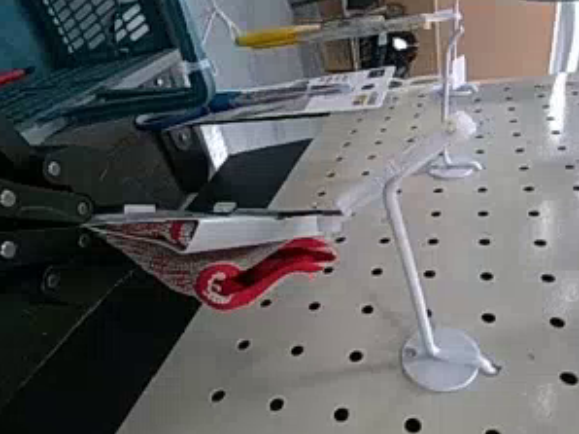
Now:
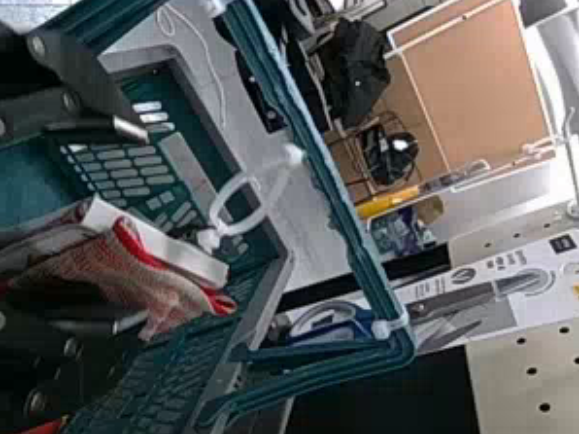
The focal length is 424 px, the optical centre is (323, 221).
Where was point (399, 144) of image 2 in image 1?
[398, 43]
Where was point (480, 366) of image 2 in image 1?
[300, 168]
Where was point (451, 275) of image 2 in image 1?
[293, 83]
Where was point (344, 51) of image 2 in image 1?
out of view
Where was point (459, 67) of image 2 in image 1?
out of view
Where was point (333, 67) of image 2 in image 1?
out of view
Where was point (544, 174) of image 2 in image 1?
hidden
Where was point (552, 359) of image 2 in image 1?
[349, 170]
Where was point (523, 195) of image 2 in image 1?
hidden
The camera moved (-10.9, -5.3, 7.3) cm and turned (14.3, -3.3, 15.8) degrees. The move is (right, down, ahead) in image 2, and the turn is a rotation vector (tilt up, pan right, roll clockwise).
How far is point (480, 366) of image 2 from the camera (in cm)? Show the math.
Match in image 1: (300, 168)
Lens distortion: small
Corrected for the turn = (300, 168) rotated by (-14.3, 3.3, -15.8) degrees = (325, 278)
Parallax in x = 325 - 480 = -155 px
Pixels from centre = 325 - 323 = 2 px
Depth = (focal length * move right - pixels from centre * move ahead) / parallax = (424 * (-10.9) - 2 * 7.3) / (-155) = (-4621.6 - 14.6) / (-155) = -4636.2 / (-155) = 29.9 cm
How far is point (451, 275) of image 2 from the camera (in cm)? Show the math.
Match in image 1: (293, 83)
Lens distortion: small
Corrected for the turn = (293, 83) rotated by (-14.3, 3.3, -15.8) degrees = (298, 202)
Parallax in x = 298 - 451 = -153 px
Pixels from centre = 298 - 323 = -25 px
Depth = (focal length * move right - pixels from centre * move ahead) / parallax = (424 * (-10.9) - (-25) * 7.3) / (-153) = (-4621.6 - (-182.5)) / (-153) = -4439.1 / (-153) = 29.0 cm
